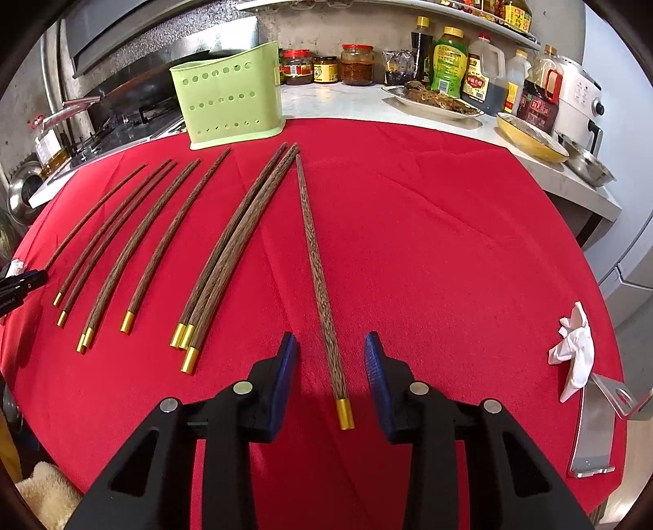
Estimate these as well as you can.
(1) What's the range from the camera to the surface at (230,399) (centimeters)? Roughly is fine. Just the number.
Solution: 7
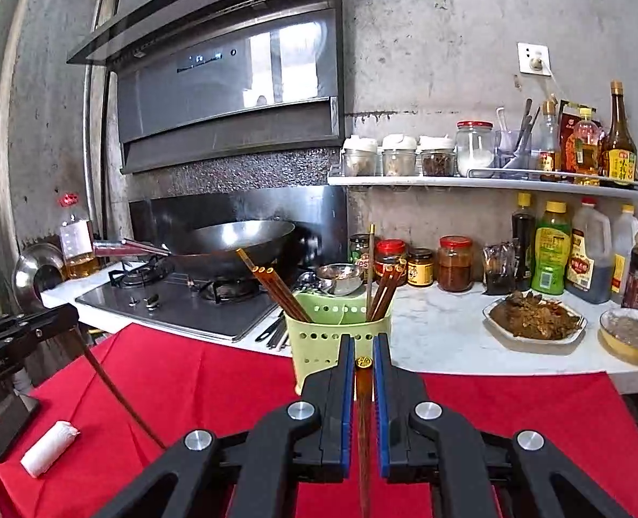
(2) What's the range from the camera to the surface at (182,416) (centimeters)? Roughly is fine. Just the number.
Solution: 43
